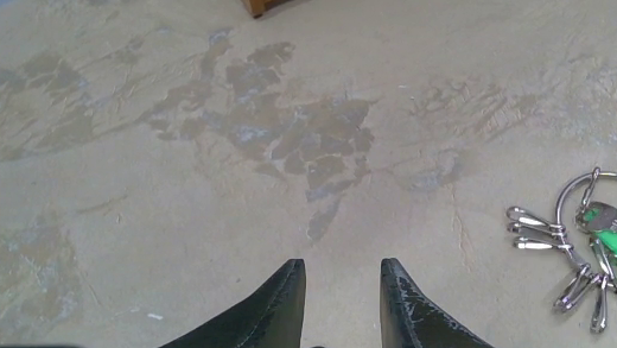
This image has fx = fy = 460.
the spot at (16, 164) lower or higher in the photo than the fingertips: higher
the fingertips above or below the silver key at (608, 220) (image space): below
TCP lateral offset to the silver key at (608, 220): right: 169 mm
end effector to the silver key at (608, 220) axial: 110 mm
